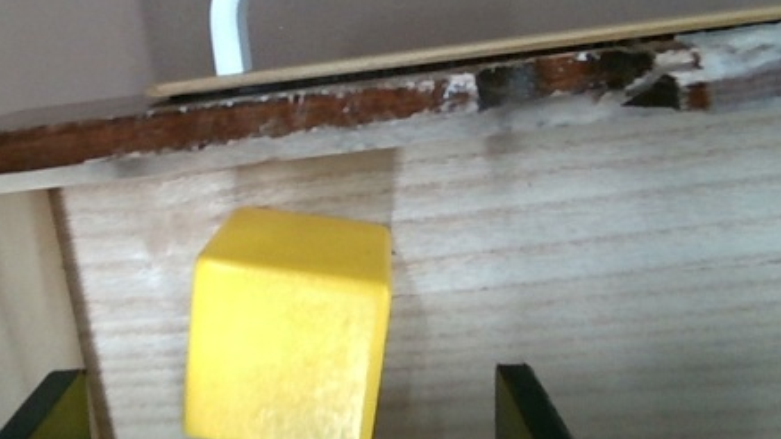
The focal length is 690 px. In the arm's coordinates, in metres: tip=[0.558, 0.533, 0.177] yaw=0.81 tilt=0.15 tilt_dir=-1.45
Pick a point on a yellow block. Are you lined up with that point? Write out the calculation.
Yellow block: pixel (292, 286)
Spot straight below the gripper: (297, 361)
Error right in the image ≈ -0.001 m
Error up in the image ≈ 0.018 m
Image right, in the arm's axes = (cos(yaw), sin(yaw)) = (cos(0.81), sin(0.81)) = (0.689, 0.724)
Image up, in the arm's axes = (-sin(yaw), cos(yaw)) = (-0.724, 0.689)
Move = error right × image right + error up × image up = -0.001 × (0.689, 0.724) + 0.018 × (-0.724, 0.689) = (-0.014, 0.012) m
Goal = tip + move = (0.558, 0.533) + (-0.014, 0.012) = (0.544, 0.545) m
Length of the move = √((-0.014)² + 0.012²) = 0.018 m
Lined up (within 0.02 m)? 0.018 < 0.02, so yes
